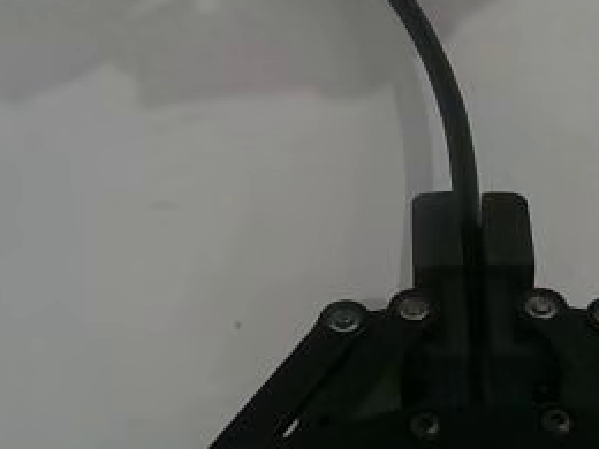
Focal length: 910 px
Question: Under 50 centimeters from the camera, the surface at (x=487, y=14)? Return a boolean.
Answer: true

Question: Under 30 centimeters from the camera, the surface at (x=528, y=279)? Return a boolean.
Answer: true

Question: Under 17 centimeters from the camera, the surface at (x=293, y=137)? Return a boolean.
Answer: false

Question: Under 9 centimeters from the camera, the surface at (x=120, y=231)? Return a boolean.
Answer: false

